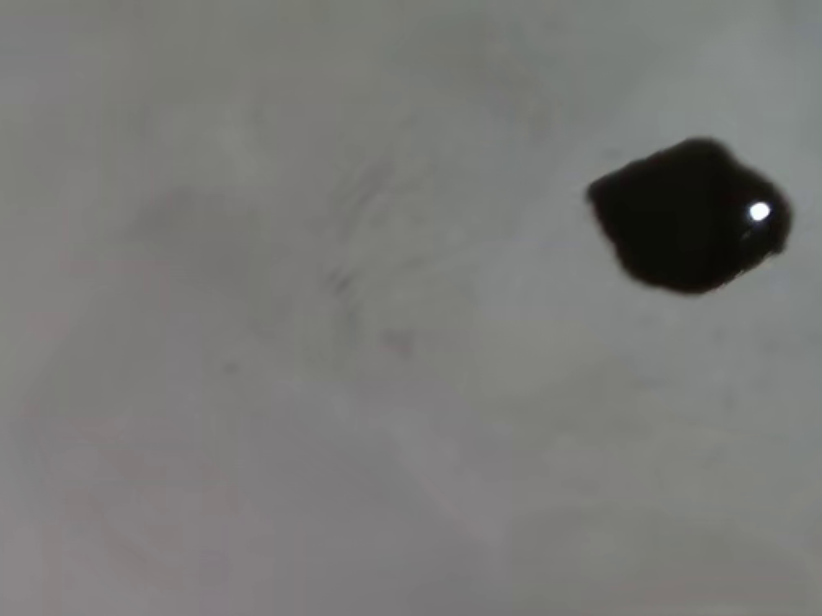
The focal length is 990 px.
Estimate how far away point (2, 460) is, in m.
0.340
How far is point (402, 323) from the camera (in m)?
0.331
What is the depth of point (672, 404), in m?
0.302
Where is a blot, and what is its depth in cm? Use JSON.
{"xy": [687, 215], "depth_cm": 32.5}
